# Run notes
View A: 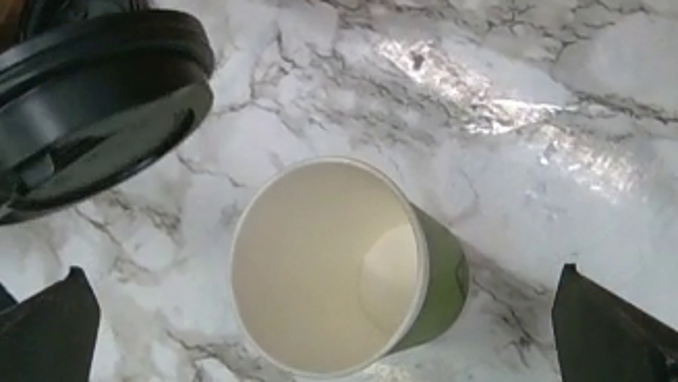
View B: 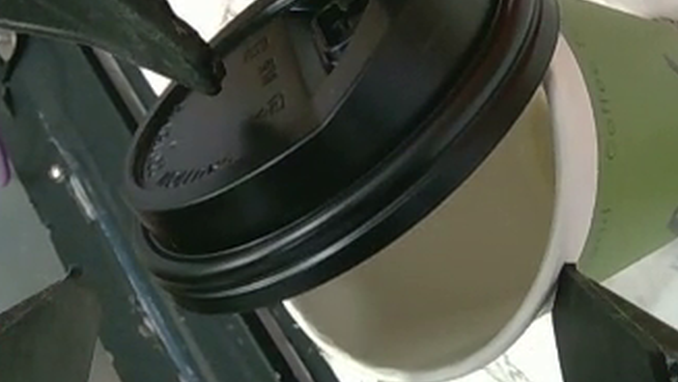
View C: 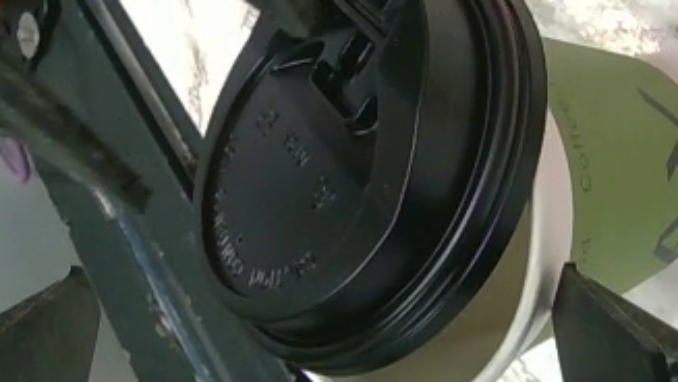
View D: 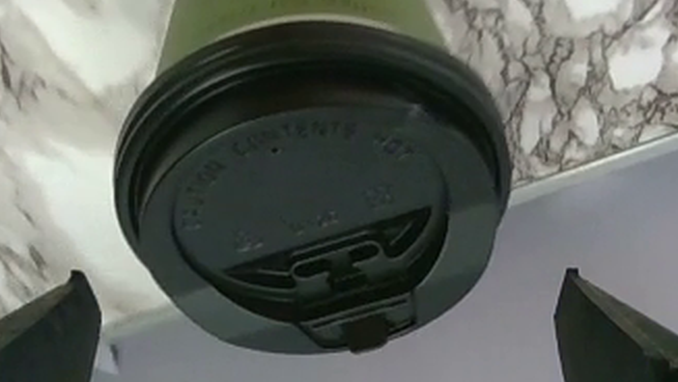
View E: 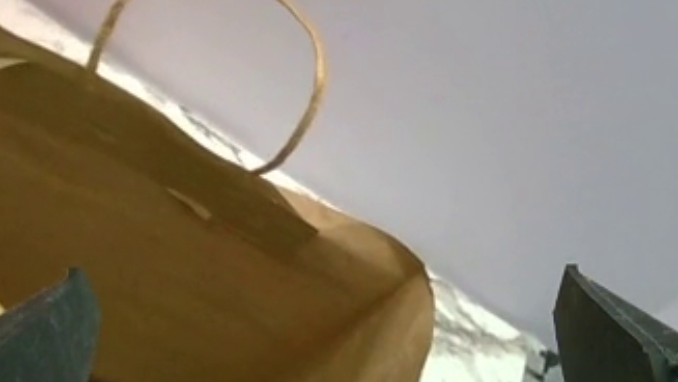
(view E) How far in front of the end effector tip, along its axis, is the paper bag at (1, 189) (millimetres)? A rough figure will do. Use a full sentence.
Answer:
Depth-wise, along the approach, the paper bag at (1, 189) lies in front of the fingers by 176mm.
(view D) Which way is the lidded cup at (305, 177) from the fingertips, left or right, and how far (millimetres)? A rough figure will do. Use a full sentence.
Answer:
Measured left/right from the fingertips, the lidded cup at (305, 177) sits 4mm left.
